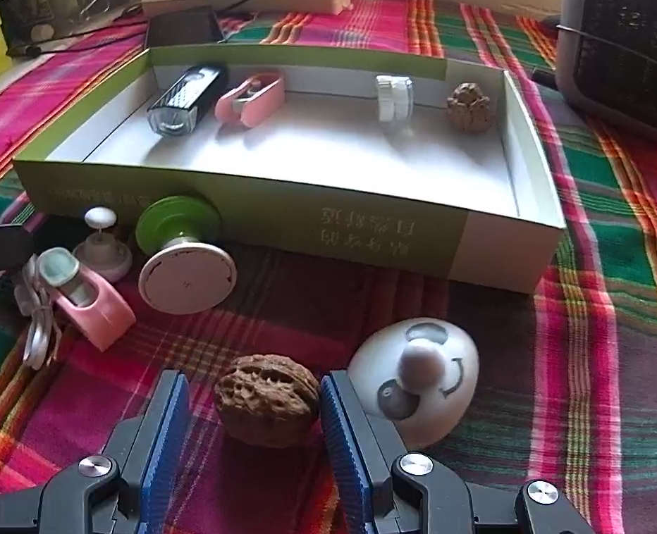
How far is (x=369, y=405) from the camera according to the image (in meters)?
0.115

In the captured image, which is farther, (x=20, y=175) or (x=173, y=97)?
(x=173, y=97)

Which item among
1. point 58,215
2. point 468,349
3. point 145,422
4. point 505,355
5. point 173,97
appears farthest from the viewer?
point 173,97

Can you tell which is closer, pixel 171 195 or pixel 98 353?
pixel 98 353

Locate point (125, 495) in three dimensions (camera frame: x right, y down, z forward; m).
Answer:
(-0.037, 0.044, 0.067)

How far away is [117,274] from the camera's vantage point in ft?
0.509

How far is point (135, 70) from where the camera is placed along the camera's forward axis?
0.819 feet

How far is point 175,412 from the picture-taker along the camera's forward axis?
0.096 m

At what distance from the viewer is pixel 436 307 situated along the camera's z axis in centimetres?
15.7

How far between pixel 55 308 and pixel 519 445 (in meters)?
0.174

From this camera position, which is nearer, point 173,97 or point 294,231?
point 294,231

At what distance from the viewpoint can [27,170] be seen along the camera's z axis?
16.5cm

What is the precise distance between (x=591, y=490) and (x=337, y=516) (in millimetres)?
85

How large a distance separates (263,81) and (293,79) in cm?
2.1

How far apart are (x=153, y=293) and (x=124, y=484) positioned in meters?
0.081

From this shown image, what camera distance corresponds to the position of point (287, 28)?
0.363 metres

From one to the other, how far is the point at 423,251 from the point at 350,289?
0.031 m

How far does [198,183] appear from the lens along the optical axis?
153mm

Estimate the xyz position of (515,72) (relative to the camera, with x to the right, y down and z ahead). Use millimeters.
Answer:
(166, -163, 321)

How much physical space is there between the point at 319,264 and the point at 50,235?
133mm

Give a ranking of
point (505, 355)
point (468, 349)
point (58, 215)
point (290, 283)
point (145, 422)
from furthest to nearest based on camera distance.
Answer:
1. point (58, 215)
2. point (290, 283)
3. point (505, 355)
4. point (468, 349)
5. point (145, 422)

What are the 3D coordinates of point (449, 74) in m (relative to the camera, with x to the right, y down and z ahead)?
(0.077, -0.115, 0.239)

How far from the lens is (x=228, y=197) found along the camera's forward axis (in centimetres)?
15.6
